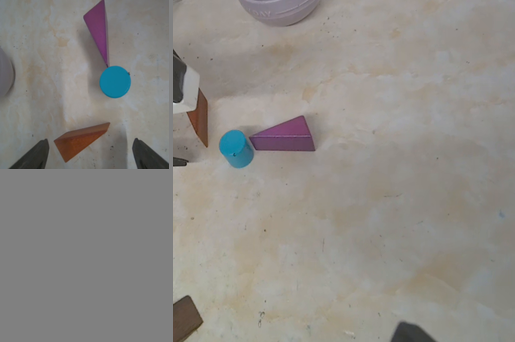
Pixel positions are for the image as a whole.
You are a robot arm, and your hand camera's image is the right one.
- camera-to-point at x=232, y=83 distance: 39 centimetres
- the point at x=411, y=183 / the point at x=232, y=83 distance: 22 centimetres
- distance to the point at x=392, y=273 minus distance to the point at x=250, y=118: -6 centimetres
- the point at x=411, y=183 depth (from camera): 33 centimetres
